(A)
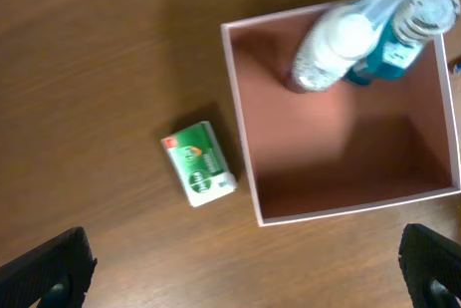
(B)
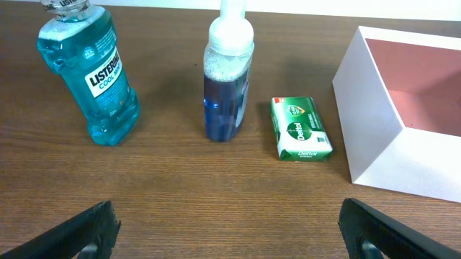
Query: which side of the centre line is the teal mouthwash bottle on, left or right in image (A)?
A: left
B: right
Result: B: right
